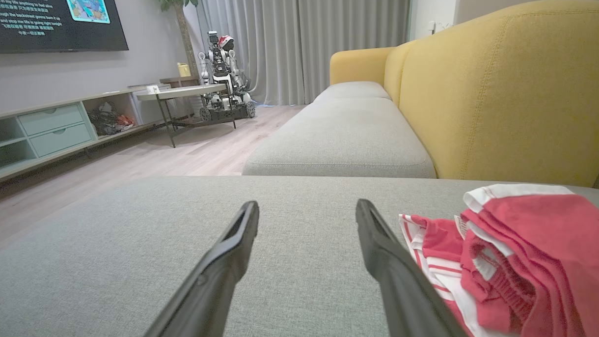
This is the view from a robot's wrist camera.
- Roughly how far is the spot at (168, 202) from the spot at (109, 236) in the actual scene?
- Approx. 10.4 centimetres
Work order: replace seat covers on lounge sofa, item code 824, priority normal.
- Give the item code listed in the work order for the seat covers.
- The item code listed is 824.
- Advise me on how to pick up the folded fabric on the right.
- Pinch several layers of the fabric gently and lift slowly so it stays folded.
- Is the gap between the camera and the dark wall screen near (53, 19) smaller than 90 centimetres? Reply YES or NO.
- NO
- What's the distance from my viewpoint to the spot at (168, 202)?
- Approx. 44.2 centimetres
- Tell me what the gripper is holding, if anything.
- The gripper is open and isn't holding anything.
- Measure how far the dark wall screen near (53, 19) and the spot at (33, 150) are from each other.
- Approx. 115.6 centimetres
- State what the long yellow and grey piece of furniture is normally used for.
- Sitting or lounging
